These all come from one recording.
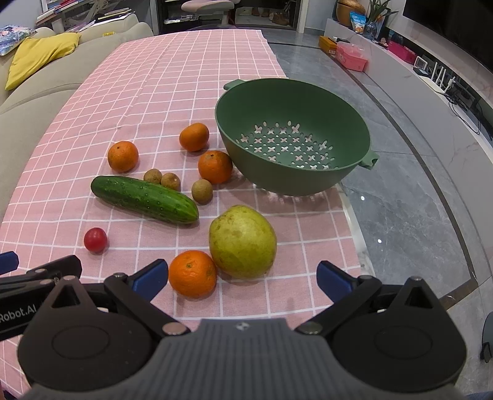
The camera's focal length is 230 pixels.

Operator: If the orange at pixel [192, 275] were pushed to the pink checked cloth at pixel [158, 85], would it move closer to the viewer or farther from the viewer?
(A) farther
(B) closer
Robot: (A)
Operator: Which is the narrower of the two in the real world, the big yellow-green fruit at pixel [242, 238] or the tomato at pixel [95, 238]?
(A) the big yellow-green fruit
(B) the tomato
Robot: (B)
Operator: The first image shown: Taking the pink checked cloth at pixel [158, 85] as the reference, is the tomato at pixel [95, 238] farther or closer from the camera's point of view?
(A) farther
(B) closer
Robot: (B)
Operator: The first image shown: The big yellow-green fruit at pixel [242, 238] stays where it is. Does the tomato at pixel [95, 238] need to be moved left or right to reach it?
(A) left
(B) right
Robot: (B)
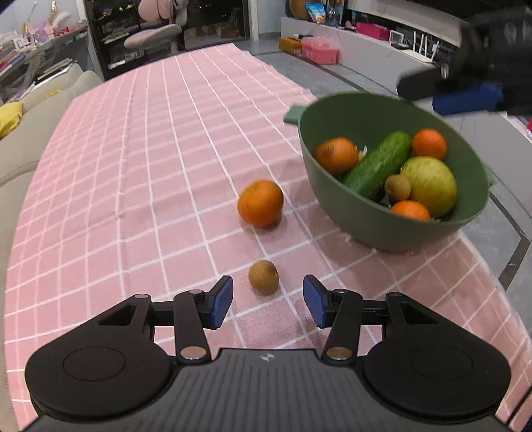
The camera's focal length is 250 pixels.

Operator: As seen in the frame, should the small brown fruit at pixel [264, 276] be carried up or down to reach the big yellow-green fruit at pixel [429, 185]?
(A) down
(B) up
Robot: (B)
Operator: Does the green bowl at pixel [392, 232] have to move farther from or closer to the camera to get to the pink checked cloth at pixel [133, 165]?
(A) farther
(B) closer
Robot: (A)
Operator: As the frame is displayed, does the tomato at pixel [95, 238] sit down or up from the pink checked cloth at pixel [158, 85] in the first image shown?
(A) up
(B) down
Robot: (B)
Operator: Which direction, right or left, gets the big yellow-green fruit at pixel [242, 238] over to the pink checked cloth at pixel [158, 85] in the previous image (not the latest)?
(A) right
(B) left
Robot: (B)
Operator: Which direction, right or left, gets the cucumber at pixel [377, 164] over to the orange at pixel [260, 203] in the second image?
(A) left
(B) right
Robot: (A)
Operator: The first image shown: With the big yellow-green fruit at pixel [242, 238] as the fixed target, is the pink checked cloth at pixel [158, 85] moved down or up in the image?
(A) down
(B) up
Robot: (A)
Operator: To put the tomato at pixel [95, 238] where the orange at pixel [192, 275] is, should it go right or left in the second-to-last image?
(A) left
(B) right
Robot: (B)
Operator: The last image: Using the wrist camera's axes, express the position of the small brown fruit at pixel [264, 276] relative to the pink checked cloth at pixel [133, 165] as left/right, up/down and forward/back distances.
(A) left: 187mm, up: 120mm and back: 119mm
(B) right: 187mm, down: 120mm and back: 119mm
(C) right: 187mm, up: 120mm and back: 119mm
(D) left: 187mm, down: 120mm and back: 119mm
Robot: (B)
